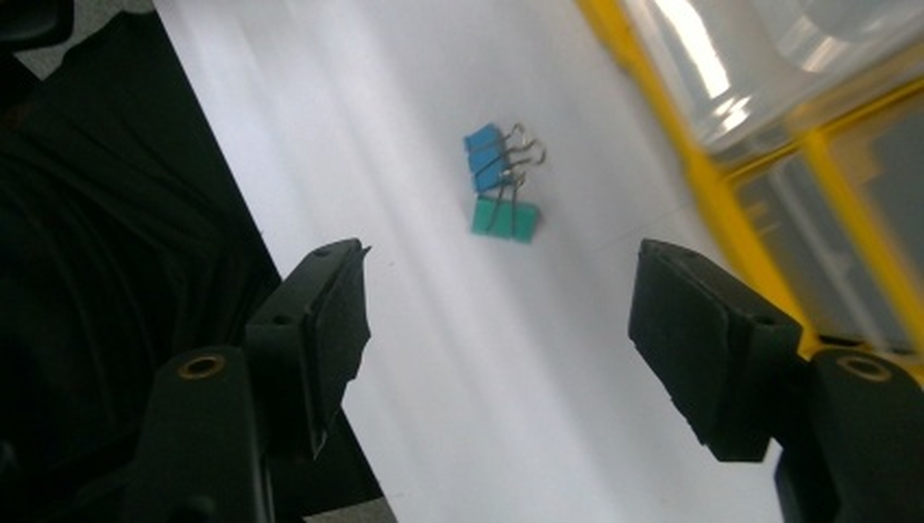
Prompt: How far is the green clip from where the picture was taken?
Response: 33.3 cm

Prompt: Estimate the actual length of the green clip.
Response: 4.1 cm

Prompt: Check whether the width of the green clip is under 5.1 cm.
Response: yes

